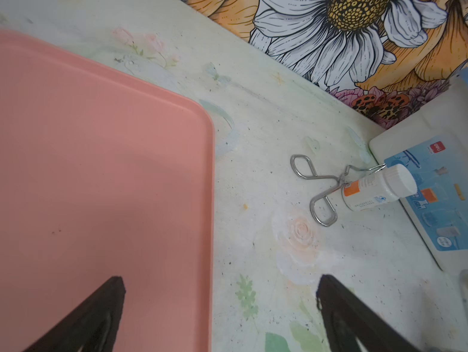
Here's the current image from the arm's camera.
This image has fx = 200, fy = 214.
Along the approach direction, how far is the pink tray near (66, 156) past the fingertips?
About 9.8 cm, forward only.

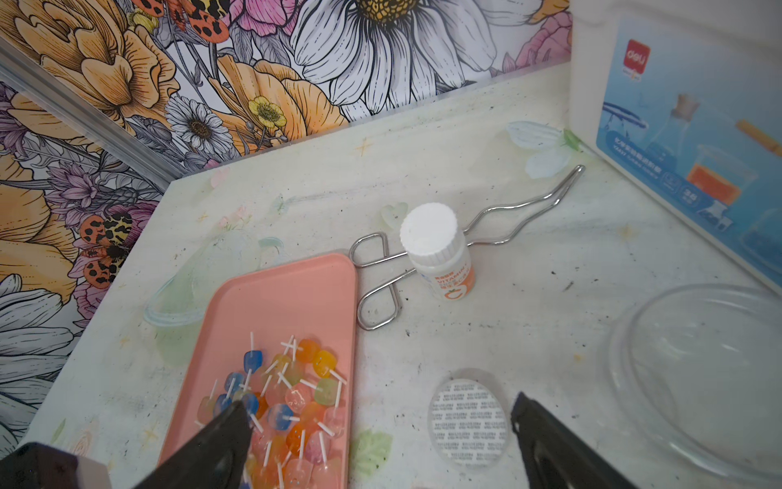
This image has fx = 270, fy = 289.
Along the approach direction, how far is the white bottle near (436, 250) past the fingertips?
About 10.2 cm, forward only.

